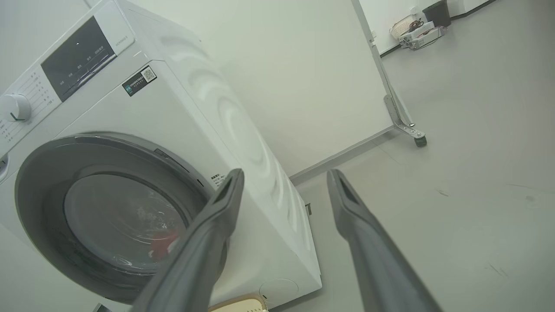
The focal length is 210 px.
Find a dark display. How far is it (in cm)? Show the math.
Position in the image: (83, 54)
Edges: (63, 42), (92, 76)
Apparent size = √((92 − 63)² + (76 − 42)²) = 45 px
Real size ≈ 7.3 cm
Depth = focal length × real size / apparent size = 210 × 7.3 / 45 = 34.1 cm
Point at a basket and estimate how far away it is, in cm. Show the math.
Position in the image: (401, 26)
Edges: (392, 35), (413, 17)
Apparent size = √((413 − 392)² + (35 − 17)²) = 28 px
Real size ≈ 31.3 cm
Depth = focal length × real size / apparent size = 210 × 31.3 / 28 = 234.8 cm
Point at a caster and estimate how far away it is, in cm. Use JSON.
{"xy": [421, 141], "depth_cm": 86.5}
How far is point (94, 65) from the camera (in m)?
0.348
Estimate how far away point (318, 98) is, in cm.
93.7
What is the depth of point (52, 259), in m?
0.490
